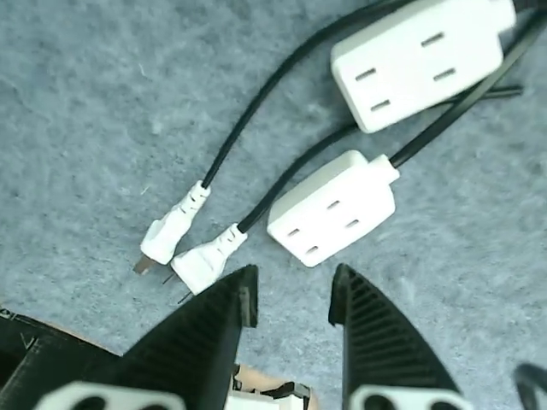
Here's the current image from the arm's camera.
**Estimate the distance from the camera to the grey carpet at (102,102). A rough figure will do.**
About 15 centimeters

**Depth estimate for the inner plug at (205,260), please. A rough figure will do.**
About 18 centimeters

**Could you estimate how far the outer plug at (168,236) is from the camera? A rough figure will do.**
About 17 centimeters

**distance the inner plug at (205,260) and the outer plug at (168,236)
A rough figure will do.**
About 2 centimeters

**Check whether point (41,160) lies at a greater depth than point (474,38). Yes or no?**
Yes

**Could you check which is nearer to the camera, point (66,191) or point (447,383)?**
Point (447,383)

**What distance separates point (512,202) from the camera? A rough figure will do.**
About 17 centimeters

